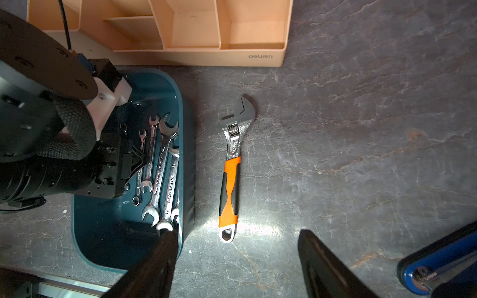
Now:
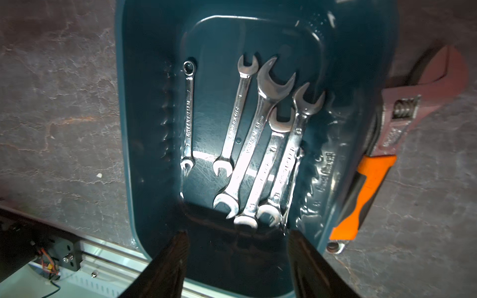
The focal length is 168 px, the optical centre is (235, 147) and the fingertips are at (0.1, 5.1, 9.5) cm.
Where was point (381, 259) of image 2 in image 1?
[266, 241]
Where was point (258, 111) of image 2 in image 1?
[162, 144]
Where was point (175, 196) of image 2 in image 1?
[116, 215]
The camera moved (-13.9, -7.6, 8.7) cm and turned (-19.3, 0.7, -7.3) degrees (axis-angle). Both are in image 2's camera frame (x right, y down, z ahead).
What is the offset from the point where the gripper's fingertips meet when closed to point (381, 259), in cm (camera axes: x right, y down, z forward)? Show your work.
Match in image 1: (266, 241)
Lens distortion: small
Without the rotation = (266, 241) rotated by (19.3, -0.7, 7.3) degrees = (253, 179)
Parallax in x = 253 - 381 = -128 px
Pixels from centre = 253 - 235 = 18 px
Depth = (focal length * move right - pixels from centre * move ahead) / parallax = (168 * (-13.9) - 18 * 8.7) / (-128) = (-2335.2 - 156.6) / (-128) = -2491.8 / (-128) = 19.5 cm
Right of the camera: about 17.1 cm
Down from the camera: about 12.3 cm
From the fingertips = (right, down, depth) - fingertips = (17.1, 12.3, 19.5) - (0.1, 5.1, 9.5) = (17.0, 7.2, 10.0) cm
Between the fingers? no
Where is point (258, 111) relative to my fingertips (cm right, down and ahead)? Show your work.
Match in image 1: (162, 144)
Lens distortion: small
Without the rotation = (162, 144) rotated by (19.3, -0.7, 7.3) degrees = (159, 74)
Parallax in x = 159 - 258 = -99 px
Pixels from centre = 159 - 235 = -76 px
Depth = (focal length * move right - pixels from centre * move ahead) / parallax = (168 * (-13.9) - (-76) * 8.7) / (-99) = (-2335.2 - (-661.2)) / (-99) = -1674 / (-99) = 16.9 cm
Right of the camera: about 2.3 cm
Down from the camera: about -3.4 cm
From the fingertips = (right, down, depth) - fingertips = (2.3, -3.4, 16.9) - (0.1, 5.1, 9.5) = (2.2, -8.5, 7.4) cm
Between the fingers? no
